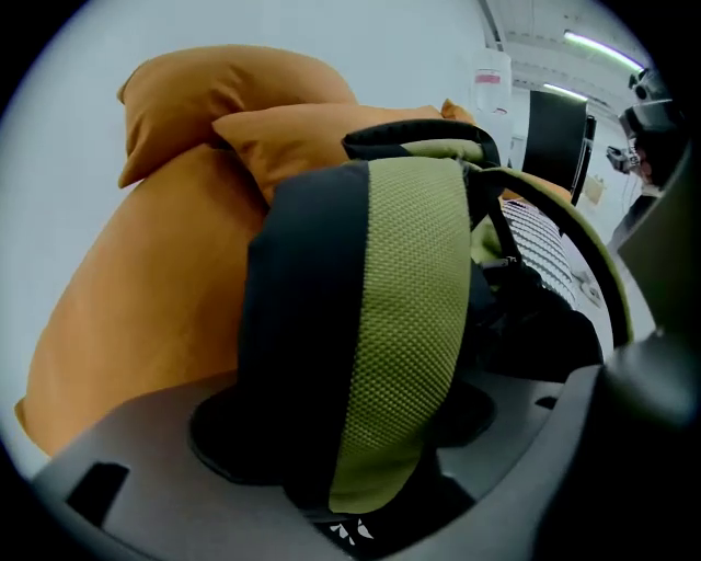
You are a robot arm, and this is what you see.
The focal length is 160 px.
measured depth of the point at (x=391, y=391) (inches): 3.2
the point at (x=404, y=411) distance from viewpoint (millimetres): 82
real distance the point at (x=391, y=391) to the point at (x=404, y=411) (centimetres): 1.9
